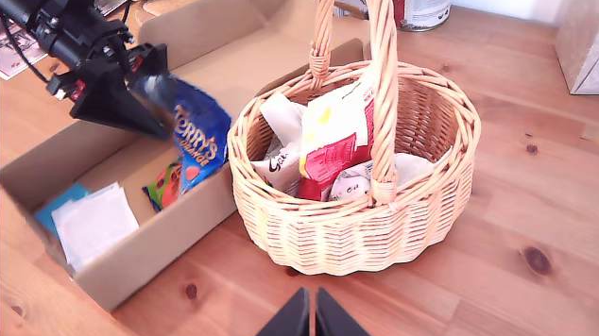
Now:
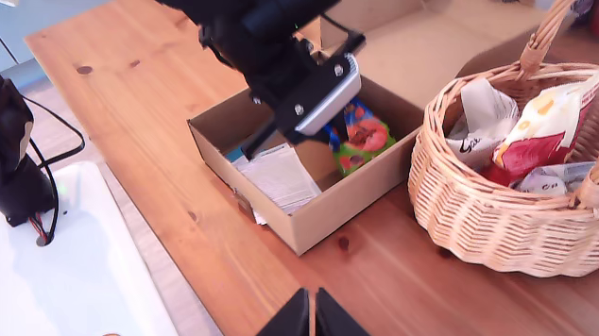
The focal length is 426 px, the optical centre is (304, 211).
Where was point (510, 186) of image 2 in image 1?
[323, 194]
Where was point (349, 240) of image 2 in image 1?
[196, 286]
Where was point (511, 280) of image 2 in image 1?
[356, 280]
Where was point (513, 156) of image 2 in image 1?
[316, 165]
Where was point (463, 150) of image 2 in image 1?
[272, 169]
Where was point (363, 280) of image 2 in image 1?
[217, 325]
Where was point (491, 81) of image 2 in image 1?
[288, 94]
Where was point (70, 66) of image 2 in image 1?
out of view
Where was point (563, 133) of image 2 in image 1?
[354, 134]
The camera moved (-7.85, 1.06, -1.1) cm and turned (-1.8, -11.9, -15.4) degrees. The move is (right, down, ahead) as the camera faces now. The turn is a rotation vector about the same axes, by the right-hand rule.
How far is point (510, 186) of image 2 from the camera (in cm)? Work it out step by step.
Same point in image 1: (323, 194)
Lens distortion: small
With the camera's turn undone = (323, 194) rotated by (1.8, 11.9, 15.4) degrees = (419, 198)
Parallax in x = 419 - 510 = -91 px
Pixels from centre = 419 - 304 = 115 px
Depth = (focal length * move right - pixels from centre * move ahead) / parallax = (426 * (-7.85) - 115 * (-1.1)) / (-91) = (-3344.1 - (-126.5)) / (-91) = -3217.6 / (-91) = 35.4 cm
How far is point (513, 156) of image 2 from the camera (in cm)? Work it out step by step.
Same point in image 1: (316, 165)
Lens distortion: small
With the camera's turn undone = (316, 165) rotated by (1.8, 11.9, 15.4) degrees = (420, 167)
Parallax in x = 420 - 513 = -93 px
Pixels from centre = 420 - 304 = 116 px
Depth = (focal length * move right - pixels from centre * move ahead) / parallax = (426 * (-7.85) - 116 * (-1.1)) / (-93) = (-3344.1 - (-127.6)) / (-93) = -3216.5 / (-93) = 34.6 cm
